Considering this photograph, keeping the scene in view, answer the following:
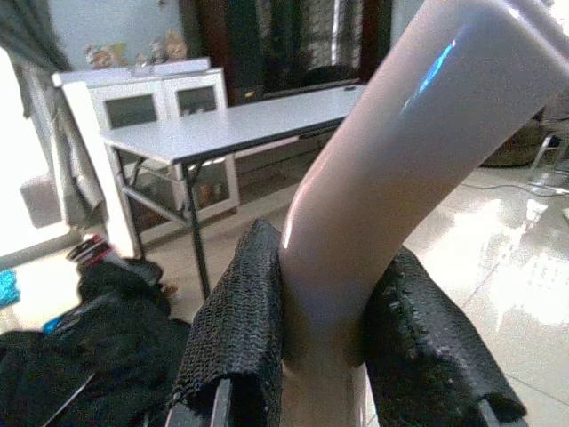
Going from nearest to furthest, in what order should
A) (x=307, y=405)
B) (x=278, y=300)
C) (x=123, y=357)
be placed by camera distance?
1. (x=278, y=300)
2. (x=307, y=405)
3. (x=123, y=357)

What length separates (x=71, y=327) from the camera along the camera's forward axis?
1.019 meters

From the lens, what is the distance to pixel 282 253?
73mm

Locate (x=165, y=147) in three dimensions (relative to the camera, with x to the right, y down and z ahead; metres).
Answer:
(-0.335, -0.176, 1.006)

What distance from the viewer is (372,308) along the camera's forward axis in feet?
0.226

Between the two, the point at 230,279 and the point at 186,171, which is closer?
the point at 230,279

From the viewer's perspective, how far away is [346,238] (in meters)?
0.064

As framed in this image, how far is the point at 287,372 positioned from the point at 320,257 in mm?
31

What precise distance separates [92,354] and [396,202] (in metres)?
0.985

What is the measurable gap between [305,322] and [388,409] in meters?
0.021

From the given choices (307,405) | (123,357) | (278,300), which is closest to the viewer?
(278,300)

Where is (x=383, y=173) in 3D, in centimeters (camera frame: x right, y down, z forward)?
(1.6, -0.6, 6.0)

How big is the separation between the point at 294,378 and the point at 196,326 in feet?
0.104

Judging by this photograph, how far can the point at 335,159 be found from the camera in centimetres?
6.4

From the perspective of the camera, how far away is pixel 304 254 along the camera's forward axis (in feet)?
0.223

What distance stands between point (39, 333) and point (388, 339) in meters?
1.067

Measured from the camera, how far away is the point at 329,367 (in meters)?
0.077

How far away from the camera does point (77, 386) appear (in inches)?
29.54

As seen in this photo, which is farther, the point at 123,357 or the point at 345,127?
the point at 123,357

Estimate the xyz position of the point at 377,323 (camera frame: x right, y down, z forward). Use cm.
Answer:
(1.7, 2.1, 6.6)

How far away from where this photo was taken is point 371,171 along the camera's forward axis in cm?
6.1

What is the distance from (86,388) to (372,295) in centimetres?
89.1
